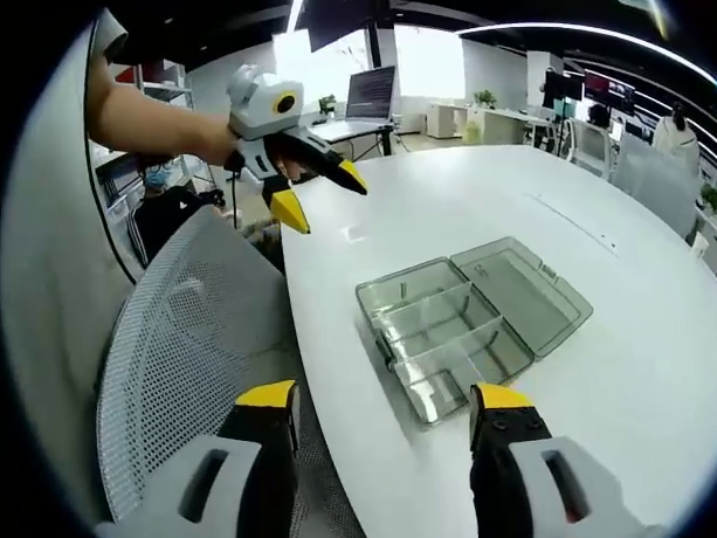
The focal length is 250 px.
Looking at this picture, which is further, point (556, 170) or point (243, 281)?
point (556, 170)

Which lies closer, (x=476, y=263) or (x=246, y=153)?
(x=246, y=153)

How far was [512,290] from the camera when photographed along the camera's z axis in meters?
0.265

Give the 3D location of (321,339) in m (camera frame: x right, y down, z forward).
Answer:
(-0.044, 0.081, 0.275)

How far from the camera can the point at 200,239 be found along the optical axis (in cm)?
26.4

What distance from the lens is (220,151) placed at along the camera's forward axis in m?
0.241

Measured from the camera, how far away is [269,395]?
0.295ft

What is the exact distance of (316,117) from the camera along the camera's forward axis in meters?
2.423

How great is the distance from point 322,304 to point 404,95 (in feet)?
16.044

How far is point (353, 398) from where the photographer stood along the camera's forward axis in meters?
0.215

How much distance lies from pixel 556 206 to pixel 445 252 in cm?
36.8

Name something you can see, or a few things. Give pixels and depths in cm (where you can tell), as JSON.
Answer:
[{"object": "laptop", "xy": [371, 91], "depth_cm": 79.9}, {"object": "white mesh chair", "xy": [181, 343]}]

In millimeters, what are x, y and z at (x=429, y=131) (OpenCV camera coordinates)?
(1366, -2746, 4215)

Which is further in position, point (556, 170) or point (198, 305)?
point (556, 170)

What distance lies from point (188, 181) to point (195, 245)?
297.7 centimetres

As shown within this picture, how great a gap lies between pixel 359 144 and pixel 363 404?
1.151m

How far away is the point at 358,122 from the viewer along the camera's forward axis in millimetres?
942

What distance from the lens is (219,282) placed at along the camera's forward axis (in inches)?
10.89
